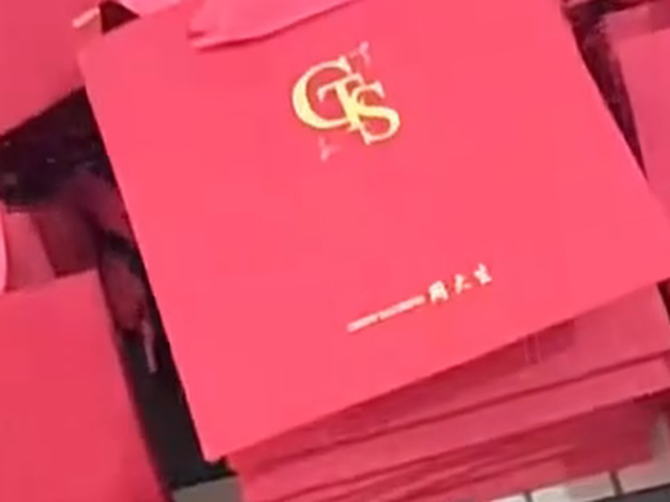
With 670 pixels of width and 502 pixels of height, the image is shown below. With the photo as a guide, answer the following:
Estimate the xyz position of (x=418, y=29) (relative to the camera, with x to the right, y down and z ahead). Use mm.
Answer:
(25, -66, 354)

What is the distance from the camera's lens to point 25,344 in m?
0.352

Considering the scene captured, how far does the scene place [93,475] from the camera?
358 mm

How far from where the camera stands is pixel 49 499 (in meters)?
0.359

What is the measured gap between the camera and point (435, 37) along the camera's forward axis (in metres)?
0.352

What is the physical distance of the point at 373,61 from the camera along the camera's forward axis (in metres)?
0.354

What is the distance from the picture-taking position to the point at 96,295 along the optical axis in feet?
1.166

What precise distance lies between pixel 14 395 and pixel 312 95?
12.6 cm

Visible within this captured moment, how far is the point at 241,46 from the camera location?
1.180ft

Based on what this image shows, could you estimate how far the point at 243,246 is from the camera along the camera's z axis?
339 mm

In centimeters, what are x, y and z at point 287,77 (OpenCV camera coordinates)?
(-1.4, -5.2, 35.6)

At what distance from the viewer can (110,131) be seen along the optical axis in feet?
1.167

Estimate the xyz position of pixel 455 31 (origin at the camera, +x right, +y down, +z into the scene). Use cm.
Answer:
(3.6, -6.6, 35.2)
